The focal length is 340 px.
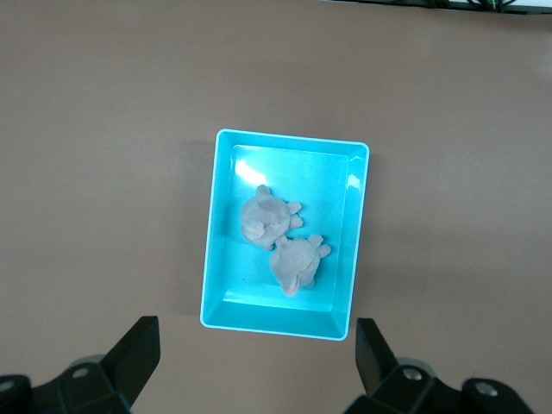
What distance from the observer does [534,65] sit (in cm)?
61.4

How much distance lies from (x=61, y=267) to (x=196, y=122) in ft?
1.252

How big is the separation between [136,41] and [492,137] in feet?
2.254

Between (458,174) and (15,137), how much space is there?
0.839 metres

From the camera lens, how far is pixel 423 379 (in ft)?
0.333

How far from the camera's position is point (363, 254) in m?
0.637

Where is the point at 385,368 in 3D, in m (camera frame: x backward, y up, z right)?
(-0.114, -0.054, 0.037)

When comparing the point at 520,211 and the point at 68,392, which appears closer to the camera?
the point at 68,392

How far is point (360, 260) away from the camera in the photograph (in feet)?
2.093

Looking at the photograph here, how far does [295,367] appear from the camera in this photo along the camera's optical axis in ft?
2.129

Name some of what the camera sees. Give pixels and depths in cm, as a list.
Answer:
- blue container (334, 185): 63.0 cm

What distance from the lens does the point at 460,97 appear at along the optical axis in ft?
2.028

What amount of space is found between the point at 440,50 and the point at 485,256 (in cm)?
39.7

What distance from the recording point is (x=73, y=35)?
0.615 m

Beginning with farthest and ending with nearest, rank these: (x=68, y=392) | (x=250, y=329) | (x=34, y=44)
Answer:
(x=34, y=44) > (x=250, y=329) > (x=68, y=392)

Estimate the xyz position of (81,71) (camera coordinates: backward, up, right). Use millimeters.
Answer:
(-619, 261, -368)

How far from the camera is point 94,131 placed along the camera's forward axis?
625 mm

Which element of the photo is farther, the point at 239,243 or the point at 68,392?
the point at 239,243
